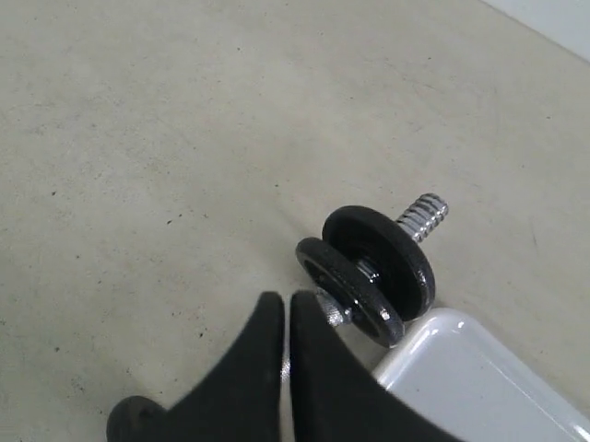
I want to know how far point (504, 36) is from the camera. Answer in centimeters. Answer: Around 49.6 cm
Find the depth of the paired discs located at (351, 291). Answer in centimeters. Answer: Around 27.9 cm
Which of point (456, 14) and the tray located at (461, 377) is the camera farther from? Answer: Point (456, 14)
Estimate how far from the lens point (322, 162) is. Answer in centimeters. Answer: Around 41.6 cm
